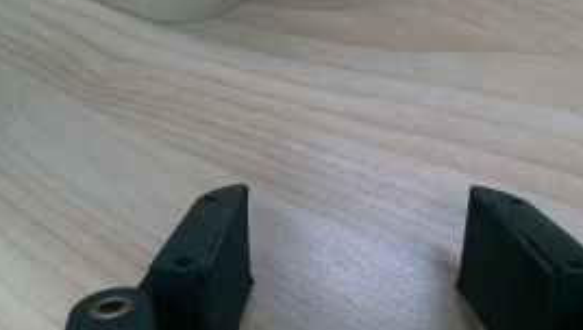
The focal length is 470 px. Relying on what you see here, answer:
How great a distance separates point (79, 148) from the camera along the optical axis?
0.430 ft

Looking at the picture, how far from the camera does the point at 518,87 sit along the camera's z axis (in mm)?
138

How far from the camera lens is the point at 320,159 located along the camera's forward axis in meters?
0.126

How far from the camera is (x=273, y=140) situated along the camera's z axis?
130 mm

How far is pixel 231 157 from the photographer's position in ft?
0.419

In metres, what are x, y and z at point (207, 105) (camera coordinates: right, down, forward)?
(-0.024, -0.017, 0.138)

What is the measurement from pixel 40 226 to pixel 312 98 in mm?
78

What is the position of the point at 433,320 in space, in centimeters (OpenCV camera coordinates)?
(3.1, 3.4, 10.0)

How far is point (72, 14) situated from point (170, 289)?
0.131m

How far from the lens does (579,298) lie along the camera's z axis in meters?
0.063

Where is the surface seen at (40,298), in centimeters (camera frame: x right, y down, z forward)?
(-5.6, 3.0, 10.7)

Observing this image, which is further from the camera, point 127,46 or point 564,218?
point 127,46

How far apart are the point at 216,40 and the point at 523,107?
95 mm

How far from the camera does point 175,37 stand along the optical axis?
0.155 metres

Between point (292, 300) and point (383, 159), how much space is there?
4.5 centimetres

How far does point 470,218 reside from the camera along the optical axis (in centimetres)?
8.8

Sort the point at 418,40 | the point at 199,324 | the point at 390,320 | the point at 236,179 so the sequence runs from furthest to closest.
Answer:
1. the point at 418,40
2. the point at 236,179
3. the point at 390,320
4. the point at 199,324

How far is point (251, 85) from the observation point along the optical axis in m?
0.142

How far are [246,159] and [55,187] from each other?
0.162 feet

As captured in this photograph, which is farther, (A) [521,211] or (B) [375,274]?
(B) [375,274]

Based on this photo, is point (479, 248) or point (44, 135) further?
point (44, 135)

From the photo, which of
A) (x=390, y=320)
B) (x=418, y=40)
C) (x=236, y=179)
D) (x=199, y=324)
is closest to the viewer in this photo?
(x=199, y=324)
